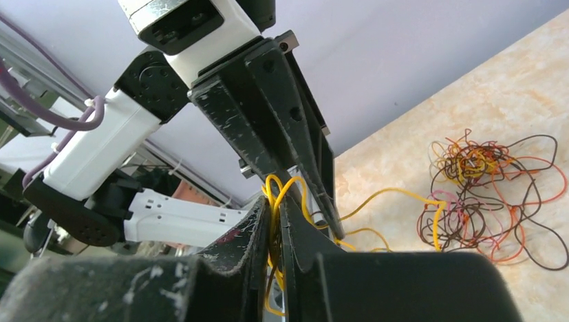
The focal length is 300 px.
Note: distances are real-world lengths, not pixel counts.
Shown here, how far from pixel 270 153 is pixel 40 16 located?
24.43 inches

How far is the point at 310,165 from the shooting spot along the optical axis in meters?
0.186

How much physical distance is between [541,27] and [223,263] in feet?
2.260

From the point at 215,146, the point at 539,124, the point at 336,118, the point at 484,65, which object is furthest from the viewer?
the point at 215,146

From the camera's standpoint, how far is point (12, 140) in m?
2.792

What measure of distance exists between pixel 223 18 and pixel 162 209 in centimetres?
31.7

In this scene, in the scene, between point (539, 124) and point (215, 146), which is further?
point (215, 146)

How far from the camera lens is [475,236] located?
38.6 centimetres

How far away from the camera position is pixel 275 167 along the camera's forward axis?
192 mm

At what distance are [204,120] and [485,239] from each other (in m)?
0.577

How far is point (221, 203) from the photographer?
83.5cm

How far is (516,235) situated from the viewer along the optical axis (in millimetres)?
348

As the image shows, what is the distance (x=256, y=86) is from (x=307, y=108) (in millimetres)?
48

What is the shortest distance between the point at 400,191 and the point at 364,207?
0.072m

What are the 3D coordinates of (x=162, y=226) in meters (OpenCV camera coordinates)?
(-0.167, 0.089, 0.407)

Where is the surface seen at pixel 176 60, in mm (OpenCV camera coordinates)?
(-67, -62, 183)

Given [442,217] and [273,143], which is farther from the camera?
[442,217]

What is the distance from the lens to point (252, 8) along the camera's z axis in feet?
0.733

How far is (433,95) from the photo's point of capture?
1.961 feet

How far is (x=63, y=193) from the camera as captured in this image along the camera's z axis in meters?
0.359

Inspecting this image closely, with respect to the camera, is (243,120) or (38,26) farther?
(38,26)

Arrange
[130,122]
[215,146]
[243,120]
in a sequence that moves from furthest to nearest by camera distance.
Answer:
[215,146] → [130,122] → [243,120]

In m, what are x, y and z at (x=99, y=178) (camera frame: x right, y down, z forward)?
(-0.223, 0.021, 0.356)
